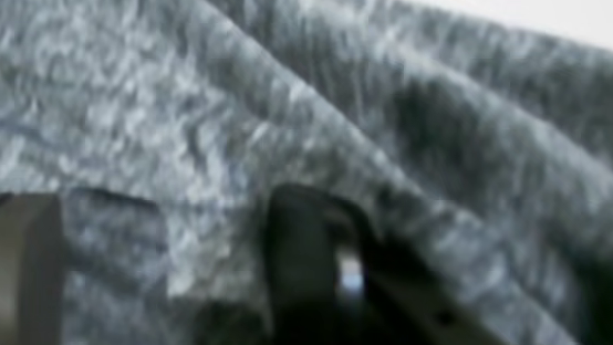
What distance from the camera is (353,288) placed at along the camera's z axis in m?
0.086

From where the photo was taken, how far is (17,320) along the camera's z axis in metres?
0.073

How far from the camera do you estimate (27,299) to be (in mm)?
77

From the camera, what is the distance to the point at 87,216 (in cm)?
11.0

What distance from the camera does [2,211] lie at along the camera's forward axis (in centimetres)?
8.2
